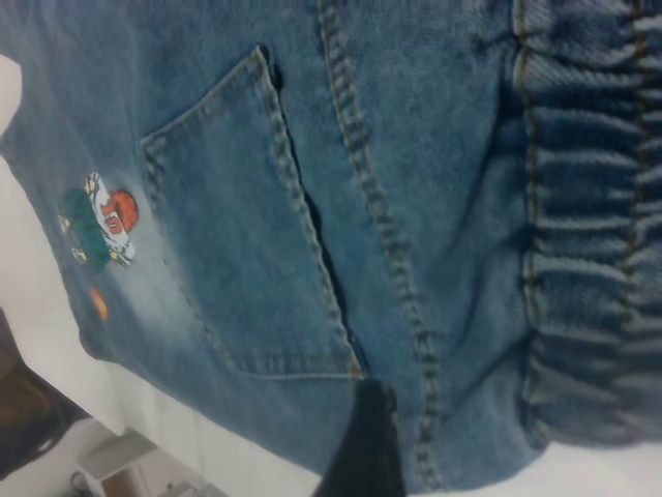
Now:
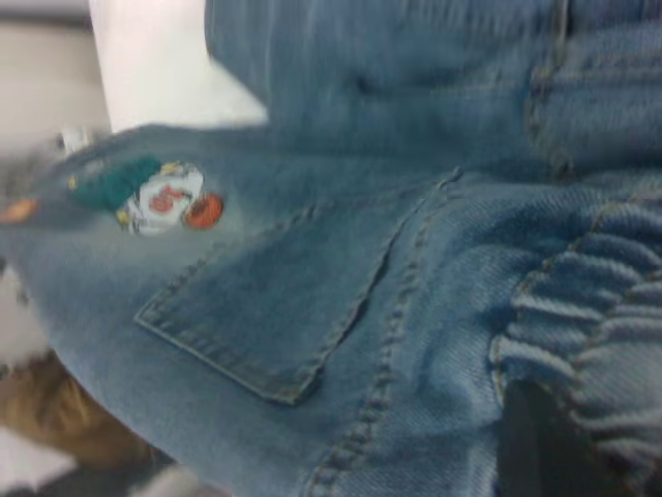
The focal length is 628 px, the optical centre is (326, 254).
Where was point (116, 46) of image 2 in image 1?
out of view
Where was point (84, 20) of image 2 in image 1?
out of view
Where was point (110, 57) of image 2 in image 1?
out of view
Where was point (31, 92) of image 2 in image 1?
out of view
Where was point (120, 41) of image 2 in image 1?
out of view
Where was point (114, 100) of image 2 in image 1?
out of view
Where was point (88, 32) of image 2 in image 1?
out of view
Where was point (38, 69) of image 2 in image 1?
out of view
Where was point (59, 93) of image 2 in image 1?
out of view
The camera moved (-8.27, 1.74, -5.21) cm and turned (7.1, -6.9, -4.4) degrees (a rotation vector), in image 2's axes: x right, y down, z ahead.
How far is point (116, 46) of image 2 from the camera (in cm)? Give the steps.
Match in image 1: out of view, so can't triangulate
Estimated depth ≈ 81.5 cm
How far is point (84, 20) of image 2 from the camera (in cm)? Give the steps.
Match in image 1: out of view, so can't triangulate
Estimated depth ≈ 91.1 cm
